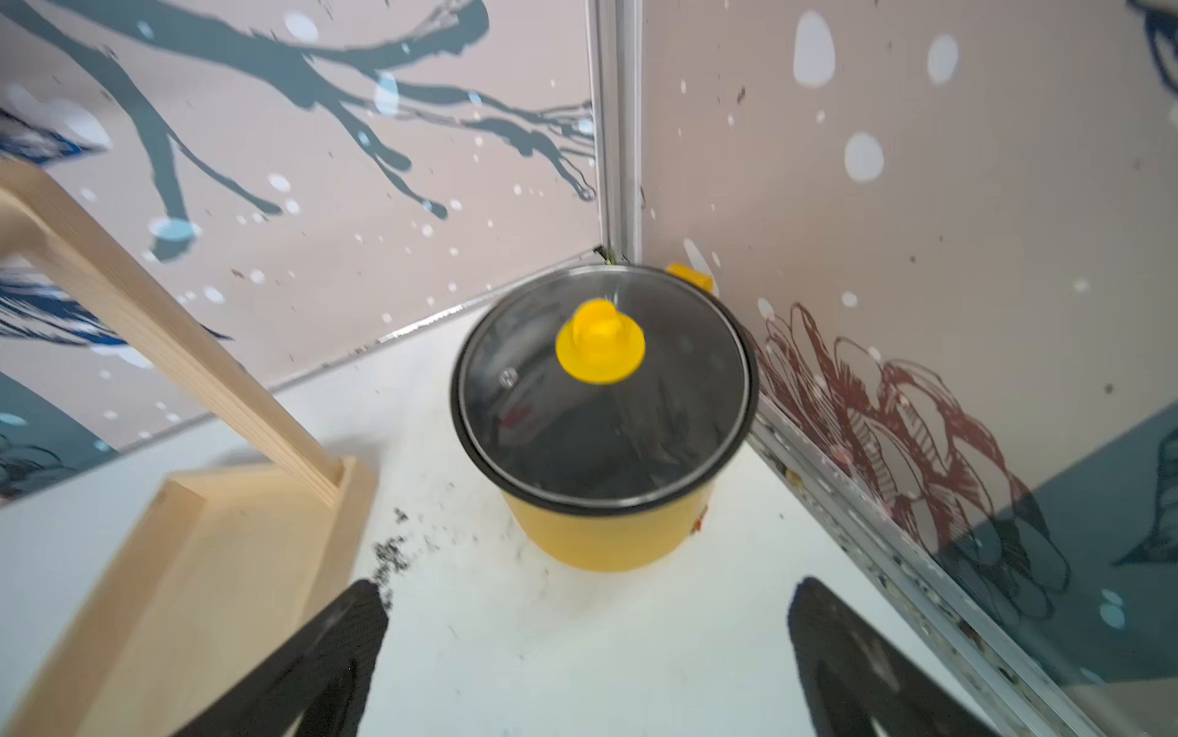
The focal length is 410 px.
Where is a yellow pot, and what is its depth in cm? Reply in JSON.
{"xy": [603, 390], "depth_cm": 21.6}
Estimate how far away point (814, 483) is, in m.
0.330
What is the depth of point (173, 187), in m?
0.325
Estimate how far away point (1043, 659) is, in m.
0.259
